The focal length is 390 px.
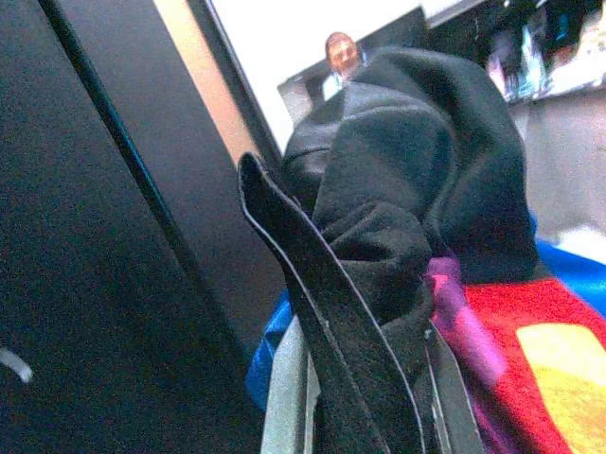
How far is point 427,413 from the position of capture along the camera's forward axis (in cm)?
6.9

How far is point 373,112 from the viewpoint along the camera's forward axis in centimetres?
9.4

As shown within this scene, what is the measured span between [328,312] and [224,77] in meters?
0.929

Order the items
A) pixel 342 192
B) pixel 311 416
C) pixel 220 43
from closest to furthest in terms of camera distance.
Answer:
pixel 311 416
pixel 342 192
pixel 220 43

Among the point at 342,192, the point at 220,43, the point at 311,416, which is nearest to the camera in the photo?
the point at 311,416

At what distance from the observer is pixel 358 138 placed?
0.094 meters

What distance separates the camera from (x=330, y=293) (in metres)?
0.070

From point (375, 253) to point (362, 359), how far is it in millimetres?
22

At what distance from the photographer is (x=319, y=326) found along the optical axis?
0.069m

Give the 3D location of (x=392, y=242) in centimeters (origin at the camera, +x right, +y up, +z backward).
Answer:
(1.7, -0.3, -8.0)

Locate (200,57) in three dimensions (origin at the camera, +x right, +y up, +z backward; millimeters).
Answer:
(-246, 386, -877)

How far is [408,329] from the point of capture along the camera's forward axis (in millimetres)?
73

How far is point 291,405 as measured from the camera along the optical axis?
6.5 cm

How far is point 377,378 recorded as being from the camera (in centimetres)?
6.5

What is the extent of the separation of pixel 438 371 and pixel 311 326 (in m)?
0.026

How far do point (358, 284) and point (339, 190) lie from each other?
0.079ft

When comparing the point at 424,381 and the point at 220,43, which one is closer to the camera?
the point at 424,381

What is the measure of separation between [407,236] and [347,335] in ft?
0.087

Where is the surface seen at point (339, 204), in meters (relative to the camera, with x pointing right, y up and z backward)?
(0.007, 0.005, -0.087)

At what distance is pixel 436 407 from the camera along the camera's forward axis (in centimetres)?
6.8

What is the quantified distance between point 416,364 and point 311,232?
0.031 meters

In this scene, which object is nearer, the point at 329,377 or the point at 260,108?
the point at 329,377

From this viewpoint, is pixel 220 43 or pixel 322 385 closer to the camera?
pixel 322 385
